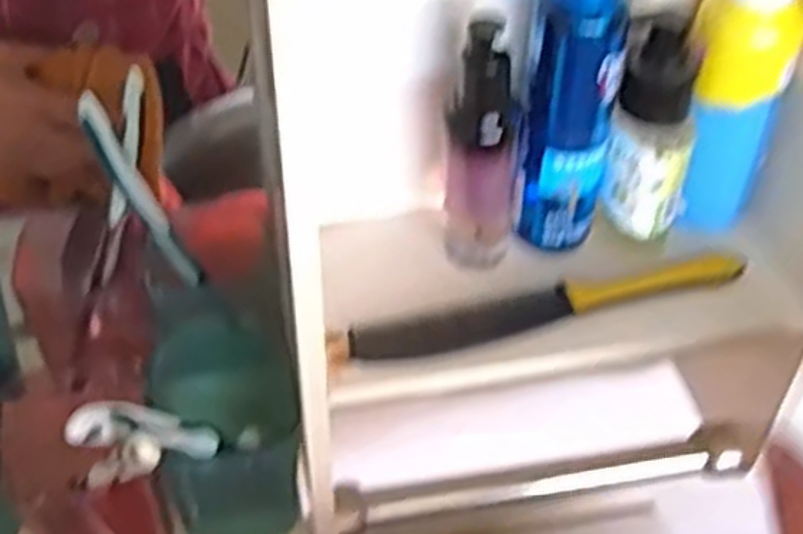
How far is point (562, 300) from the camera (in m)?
0.440
